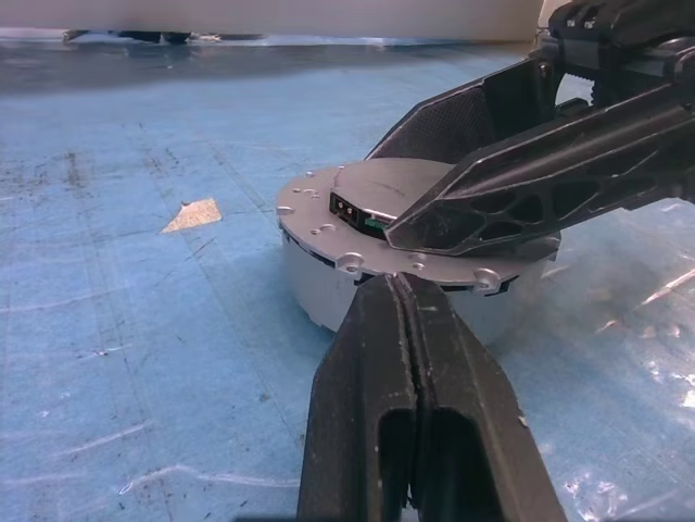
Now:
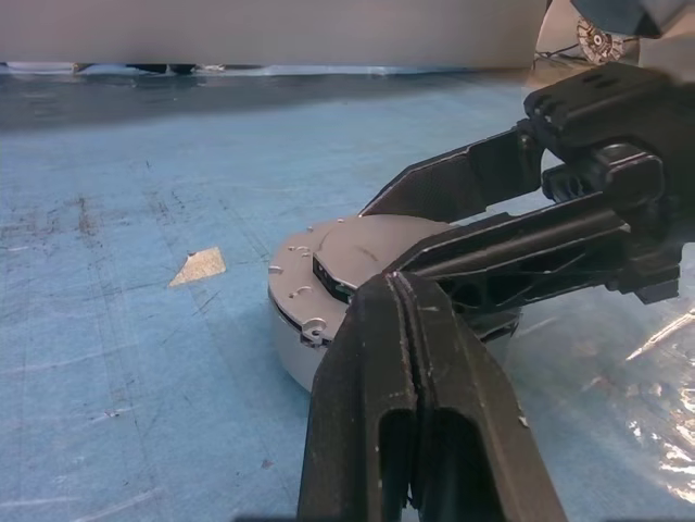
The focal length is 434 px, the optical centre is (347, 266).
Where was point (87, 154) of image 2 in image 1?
[77, 115]
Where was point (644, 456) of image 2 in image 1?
[663, 394]
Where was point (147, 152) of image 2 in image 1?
[139, 113]
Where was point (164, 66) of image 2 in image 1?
[158, 35]
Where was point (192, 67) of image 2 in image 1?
[187, 37]
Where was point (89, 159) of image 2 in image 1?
[79, 119]
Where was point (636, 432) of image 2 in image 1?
[654, 371]
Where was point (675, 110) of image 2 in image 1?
out of view
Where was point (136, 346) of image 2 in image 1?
[126, 289]
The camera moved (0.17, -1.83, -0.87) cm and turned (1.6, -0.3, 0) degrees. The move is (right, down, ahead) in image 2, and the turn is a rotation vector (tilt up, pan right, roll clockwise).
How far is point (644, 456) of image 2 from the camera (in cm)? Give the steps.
Match in image 1: (663, 394)
Lens distortion: small
Corrected for the turn = (663, 394) rotated by (-1.6, 0.3, 0) degrees = (669, 408)
Disparity in y = 408 - 456 = -48 px
Pixels from centre = 408 - 266 = 142 px
Depth = (focal length × move down - pixels from centre × move ahead) / disparity = (434 × (-1.83) - 142 × (-0.87)) / (-48) = (-794.22 - (-123.54)) / (-48) = -670.68 / (-48) = 14.0 cm
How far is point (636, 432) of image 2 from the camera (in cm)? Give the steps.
Match in image 1: (654, 371)
Lens distortion: small
Corrected for the turn = (654, 371) rotated by (-1.6, 0.3, 0) degrees = (660, 384)
Disparity in y = 384 - 432 = -48 px
Pixels from centre = 384 - 266 = 118 px
Depth = (focal length × move down - pixels from centre × move ahead) / disparity = (434 × (-1.83) - 118 × (-0.87)) / (-48) = (-794.22 - (-102.66)) / (-48) = -691.56 / (-48) = 14.4 cm
